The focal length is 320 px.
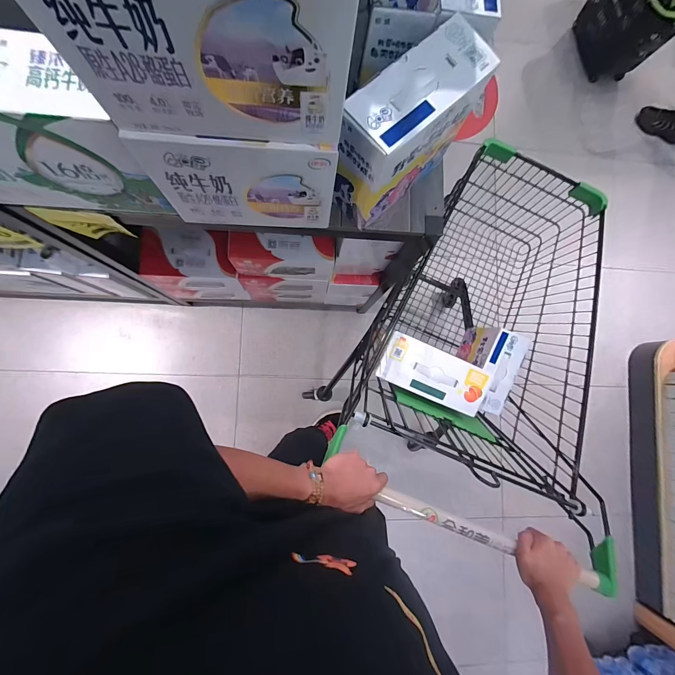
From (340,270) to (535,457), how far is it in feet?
2.254

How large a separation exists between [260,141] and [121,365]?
4.225 ft

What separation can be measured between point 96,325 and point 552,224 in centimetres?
167.5

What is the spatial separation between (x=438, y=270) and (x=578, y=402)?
53.7 centimetres

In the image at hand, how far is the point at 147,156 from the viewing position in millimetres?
420

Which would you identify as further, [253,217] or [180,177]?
[253,217]

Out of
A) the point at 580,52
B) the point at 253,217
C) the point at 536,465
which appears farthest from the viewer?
the point at 580,52

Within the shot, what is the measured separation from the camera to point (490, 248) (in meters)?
1.031

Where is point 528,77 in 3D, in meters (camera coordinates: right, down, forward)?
(0.962, -1.305, 1.614)

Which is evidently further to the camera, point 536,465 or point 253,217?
point 536,465

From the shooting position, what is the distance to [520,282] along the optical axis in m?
1.007

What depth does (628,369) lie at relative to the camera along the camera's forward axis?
1439mm

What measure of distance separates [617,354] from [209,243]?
1807 mm

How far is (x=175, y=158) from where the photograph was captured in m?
0.420

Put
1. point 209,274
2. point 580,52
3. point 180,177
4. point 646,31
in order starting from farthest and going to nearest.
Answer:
point 580,52, point 646,31, point 209,274, point 180,177

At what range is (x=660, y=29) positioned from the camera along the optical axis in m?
1.361

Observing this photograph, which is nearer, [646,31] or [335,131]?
[335,131]

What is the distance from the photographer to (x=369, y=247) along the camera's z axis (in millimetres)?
814

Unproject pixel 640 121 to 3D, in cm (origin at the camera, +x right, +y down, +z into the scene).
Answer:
(149.4, -106.3, 157.3)

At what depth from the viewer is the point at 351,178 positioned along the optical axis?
1.670ft

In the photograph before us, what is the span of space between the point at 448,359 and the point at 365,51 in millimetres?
591

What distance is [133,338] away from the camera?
134.0 cm

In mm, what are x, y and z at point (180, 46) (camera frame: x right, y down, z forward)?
(-137, -253, 285)
